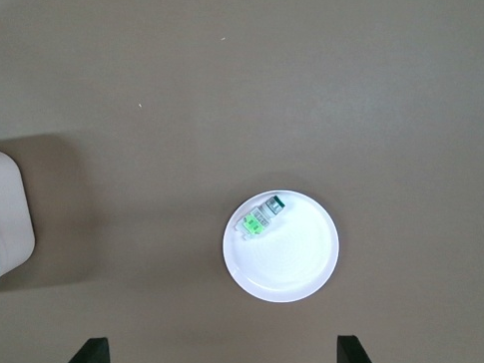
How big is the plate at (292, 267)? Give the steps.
True size: about 18.6 cm
Opposite edges: (223, 246), (338, 246)
Apparent size = 338 - 223 = 115 px
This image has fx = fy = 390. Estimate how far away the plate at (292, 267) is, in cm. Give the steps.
Depth = focal length * true size / apparent size = 390 * 18.6 / 115 = 63.1 cm
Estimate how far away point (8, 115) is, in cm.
63.6
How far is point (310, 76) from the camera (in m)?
0.59
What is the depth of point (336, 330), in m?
0.65
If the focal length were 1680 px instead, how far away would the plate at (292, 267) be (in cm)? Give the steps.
Depth = focal length * true size / apparent size = 1680 * 18.6 / 115 = 271.7 cm
